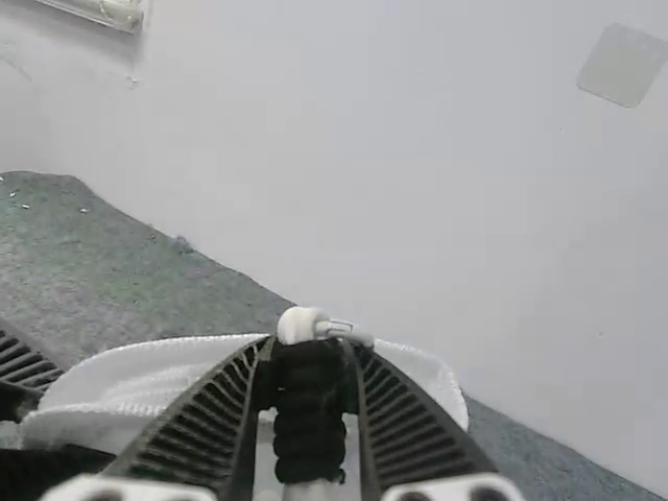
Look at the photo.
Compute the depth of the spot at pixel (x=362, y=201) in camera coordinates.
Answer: 49.2 centimetres.
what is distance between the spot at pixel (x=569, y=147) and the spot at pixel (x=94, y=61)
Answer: 56.9 centimetres.
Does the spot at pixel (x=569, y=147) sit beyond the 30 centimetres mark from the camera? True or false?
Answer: True.
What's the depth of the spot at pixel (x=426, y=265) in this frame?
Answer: 47.9 centimetres.
